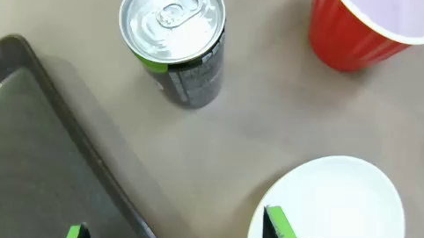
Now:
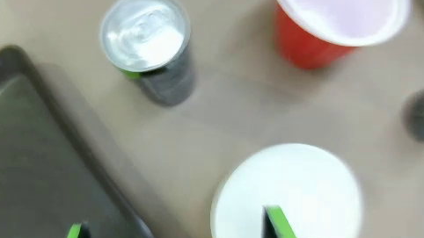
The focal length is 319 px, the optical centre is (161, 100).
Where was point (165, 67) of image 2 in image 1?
[200, 58]
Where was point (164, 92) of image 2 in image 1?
[191, 92]
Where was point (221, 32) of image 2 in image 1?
[250, 28]
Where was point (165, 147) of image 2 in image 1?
[185, 156]
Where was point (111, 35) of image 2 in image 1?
[133, 16]
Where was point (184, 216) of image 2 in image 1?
[204, 234]
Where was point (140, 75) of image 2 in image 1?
[167, 67]
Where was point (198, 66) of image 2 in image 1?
[225, 64]
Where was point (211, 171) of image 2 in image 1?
[237, 184]
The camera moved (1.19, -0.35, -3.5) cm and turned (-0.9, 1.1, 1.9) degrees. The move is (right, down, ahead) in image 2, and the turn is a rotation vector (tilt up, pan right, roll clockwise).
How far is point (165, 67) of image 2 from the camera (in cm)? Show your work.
In image 1: (200, 58)
Lens distortion: small
Corrected for the turn = (200, 58) rotated by (0.9, -1.1, -1.9) degrees = (192, 52)
Parallax in x = 192 - 165 = 27 px
Pixels from centre = 192 - 161 = 31 px
Depth = (focal length · move right - pixels from centre · move ahead) / parallax = (319 · 1.19 - 31 · (-3.5)) / 27 = (379.61 - (-108.5)) / 27 = 488.11 / 27 = 18.1 cm
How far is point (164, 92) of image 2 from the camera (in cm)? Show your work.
In image 1: (191, 92)
Lens distortion: small
Corrected for the turn = (191, 92) rotated by (0.9, -1.1, -1.9) degrees = (184, 86)
Parallax in x = 184 - 164 = 20 px
Pixels from centre = 184 - 161 = 23 px
Depth = (focal length · move right - pixels from centre · move ahead) / parallax = (319 · 1.19 - 23 · (-3.5)) / 20 = (379.61 - (-80.5)) / 20 = 460.11 / 20 = 23.0 cm
